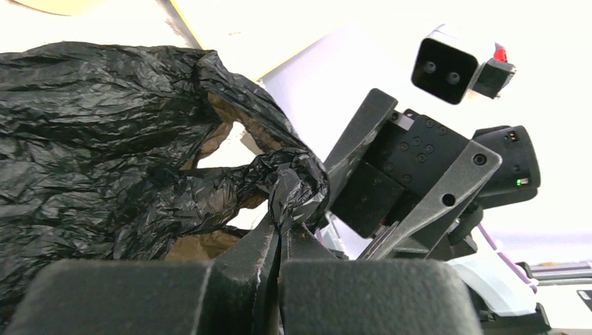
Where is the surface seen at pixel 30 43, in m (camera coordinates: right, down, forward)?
(-0.303, -0.144, 0.337)

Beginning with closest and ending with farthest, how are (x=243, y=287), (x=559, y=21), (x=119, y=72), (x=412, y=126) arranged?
(x=243, y=287), (x=119, y=72), (x=412, y=126), (x=559, y=21)

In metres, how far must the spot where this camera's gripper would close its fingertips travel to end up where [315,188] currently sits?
0.031

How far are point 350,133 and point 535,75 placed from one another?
54.2cm

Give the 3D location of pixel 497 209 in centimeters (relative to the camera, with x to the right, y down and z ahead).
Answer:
(43.2, 8.4, 65.1)

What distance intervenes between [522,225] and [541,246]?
0.205 ft

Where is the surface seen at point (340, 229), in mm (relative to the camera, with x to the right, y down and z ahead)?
(115, 165, 843)

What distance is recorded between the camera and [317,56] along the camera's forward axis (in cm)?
69.7

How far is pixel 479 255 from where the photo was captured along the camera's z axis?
34.2 centimetres

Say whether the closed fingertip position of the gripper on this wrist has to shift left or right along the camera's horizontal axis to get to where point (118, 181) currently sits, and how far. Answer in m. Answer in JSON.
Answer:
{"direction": "left", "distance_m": 0.115}

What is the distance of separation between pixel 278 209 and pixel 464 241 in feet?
0.904

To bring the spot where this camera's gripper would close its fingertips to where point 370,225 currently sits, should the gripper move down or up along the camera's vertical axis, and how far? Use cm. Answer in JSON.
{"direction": "down", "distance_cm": 2.2}

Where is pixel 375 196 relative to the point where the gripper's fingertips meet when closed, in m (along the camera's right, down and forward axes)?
(0.065, 0.000, 0.079)

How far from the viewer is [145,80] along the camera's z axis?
0.190 meters

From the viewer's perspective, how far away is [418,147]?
0.214 metres

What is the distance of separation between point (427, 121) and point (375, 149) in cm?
4.2

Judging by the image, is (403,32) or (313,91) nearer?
(403,32)

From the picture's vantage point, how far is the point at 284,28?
560mm

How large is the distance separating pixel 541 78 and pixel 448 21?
19.8cm

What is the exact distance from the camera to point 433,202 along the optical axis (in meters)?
0.181

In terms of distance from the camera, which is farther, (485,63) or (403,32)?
(403,32)

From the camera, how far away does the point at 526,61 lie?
0.547 meters

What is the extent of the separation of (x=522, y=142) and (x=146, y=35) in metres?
0.518

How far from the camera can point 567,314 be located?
25.96 inches

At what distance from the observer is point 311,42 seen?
57.8cm

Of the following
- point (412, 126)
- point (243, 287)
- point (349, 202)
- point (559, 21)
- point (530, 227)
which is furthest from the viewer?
point (530, 227)

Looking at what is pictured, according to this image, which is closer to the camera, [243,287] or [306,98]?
[243,287]
